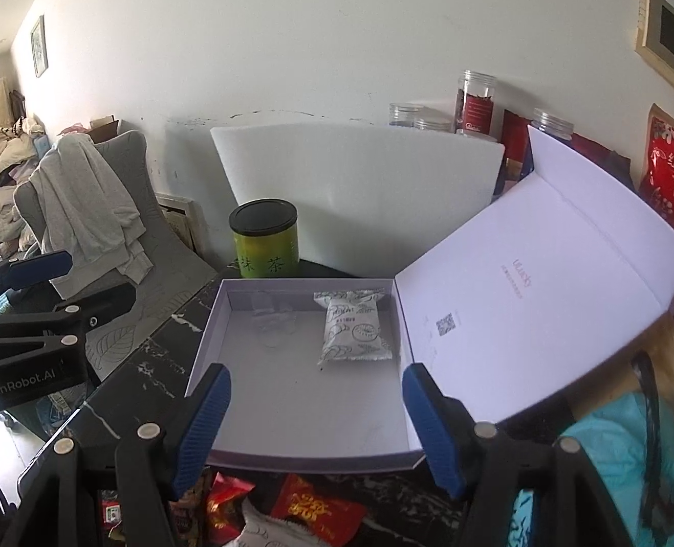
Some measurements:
Looking at this photo, what's the depth of the spot at pixel (169, 313)? Round it. Use a full sentence. Answer: Seen from the camera, the spot at pixel (169, 313) lies at a depth of 0.78 m.
Let me know the depth of the spot at pixel (512, 47). Round it. Use a full sentence. Answer: The distance from the camera to the spot at pixel (512, 47) is 0.34 m.
Length of the straight line joining the spot at pixel (169, 313) and the spot at pixel (188, 27)? Round it. Use a full sentence. Answer: The distance separating the spot at pixel (169, 313) and the spot at pixel (188, 27) is roughly 0.78 m.
What's the z-distance of the spot at pixel (280, 245) from the camera? Round it. Use a full sentence. Answer: Seen from the camera, the spot at pixel (280, 245) lies at a depth of 0.38 m.
